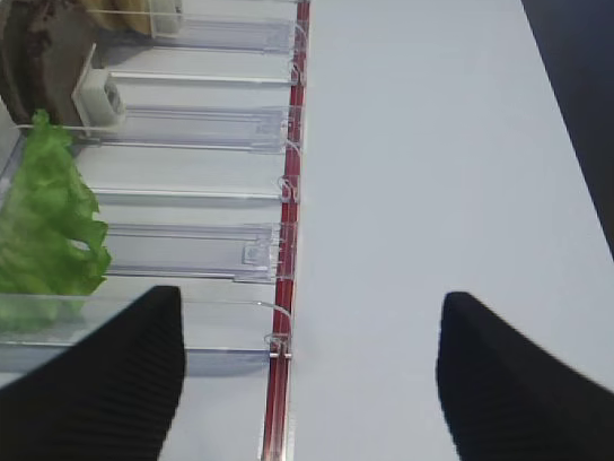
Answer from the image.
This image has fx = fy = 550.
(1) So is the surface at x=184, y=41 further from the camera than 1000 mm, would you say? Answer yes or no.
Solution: no
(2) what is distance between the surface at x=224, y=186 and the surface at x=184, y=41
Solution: about 162 mm
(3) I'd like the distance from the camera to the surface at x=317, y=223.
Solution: about 350 mm
